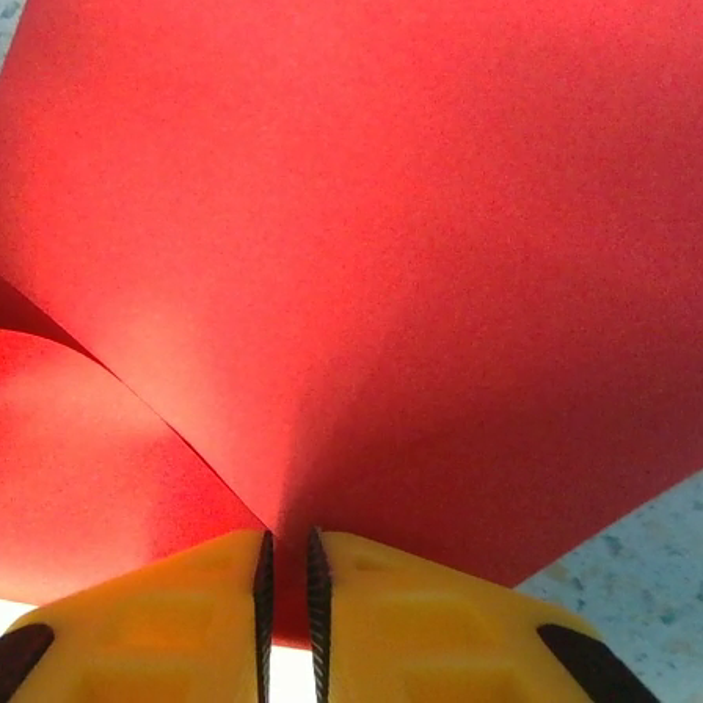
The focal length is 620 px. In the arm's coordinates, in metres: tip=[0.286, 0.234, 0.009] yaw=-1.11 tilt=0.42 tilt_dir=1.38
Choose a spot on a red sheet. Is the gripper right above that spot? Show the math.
Red sheet: pixel (416, 225)
Spot straight below the gripper: (293, 556)
Offset right in the image ≈ 0.016 m
Offset up in the image ≈ 0.051 m
Image right, in the arm's axes = (cos(yaw), sin(yaw)) = (cos(-1.11), sin(-1.11)) = (0.445, -0.896)
Image up, in the arm's axes = (-sin(yaw), cos(yaw)) = (0.896, 0.445)
Move = offset right * image right + offset up * image up = 0.016 * (0.445, -0.896) + 0.051 * (0.896, 0.445) = (0.053, 0.008) m
Goal = tip + move = (0.286, 0.234) + (0.053, 0.008) = (0.339, 0.242) m
Length of the move = sqrt(0.053^2 + 0.008^2) = 0.054 m
Lined up (within 0.02 m)? 0.054 >= 0.02, so no
